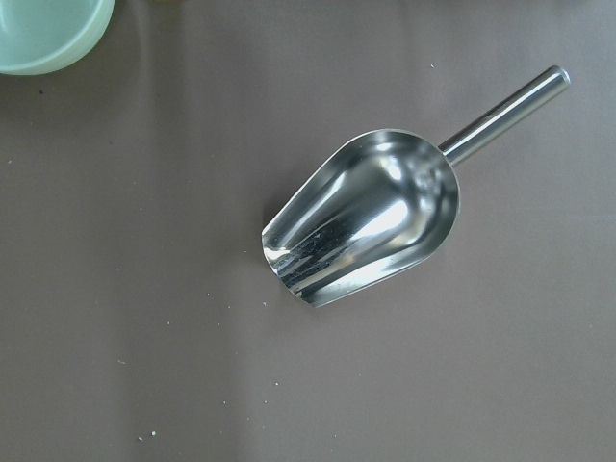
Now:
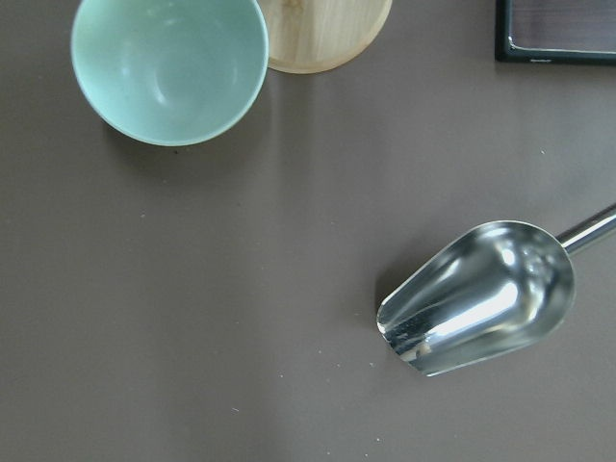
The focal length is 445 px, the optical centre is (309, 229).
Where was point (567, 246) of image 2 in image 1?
[449, 154]
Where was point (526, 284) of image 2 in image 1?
[416, 200]
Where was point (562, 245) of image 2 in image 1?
[444, 154]
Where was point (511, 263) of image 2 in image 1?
[398, 178]
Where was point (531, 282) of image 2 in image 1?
[421, 198]
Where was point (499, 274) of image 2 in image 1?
[387, 191]
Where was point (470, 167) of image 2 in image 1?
[355, 86]
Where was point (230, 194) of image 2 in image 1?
[101, 131]
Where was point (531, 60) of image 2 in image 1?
out of view
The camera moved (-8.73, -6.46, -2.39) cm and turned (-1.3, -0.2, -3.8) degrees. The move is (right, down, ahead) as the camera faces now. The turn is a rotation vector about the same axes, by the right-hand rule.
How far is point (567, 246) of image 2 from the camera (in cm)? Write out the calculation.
Same point in image 1: (449, 154)
Lens distortion: small
Without the rotation = (449, 154) rotated by (1.3, 0.2, 3.8) degrees = (456, 153)
Parallax in x = 456 - 567 = -111 px
Pixels from centre = 456 - 309 = 147 px
Depth = (focal length * move right - pixels from centre * move ahead) / parallax = (445 * (-8.73) - 147 * (-2.39)) / (-111) = (-3884.85 - (-351.33)) / (-111) = -3533.52 / (-111) = 31.8 cm
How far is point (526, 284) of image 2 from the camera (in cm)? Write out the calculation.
Same point in image 1: (416, 200)
Lens distortion: small
Without the rotation = (416, 200) rotated by (1.3, 0.2, 3.8) degrees = (420, 197)
Parallax in x = 420 - 526 = -106 px
Pixels from centre = 420 - 309 = 111 px
Depth = (focal length * move right - pixels from centre * move ahead) / parallax = (445 * (-8.73) - 111 * (-2.39)) / (-106) = (-3884.85 - (-265.29)) / (-106) = -3619.56 / (-106) = 34.1 cm
